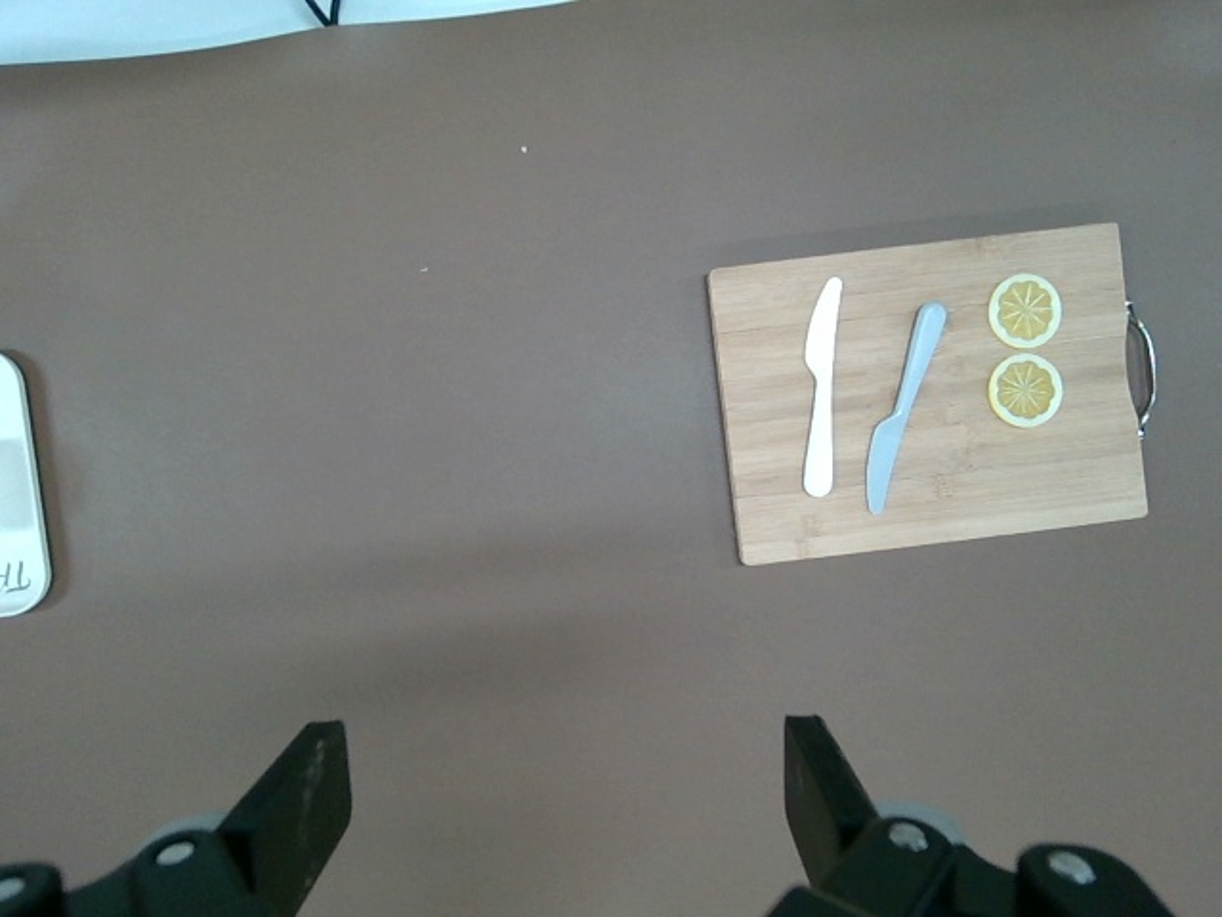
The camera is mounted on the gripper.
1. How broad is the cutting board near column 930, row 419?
13.0 inches
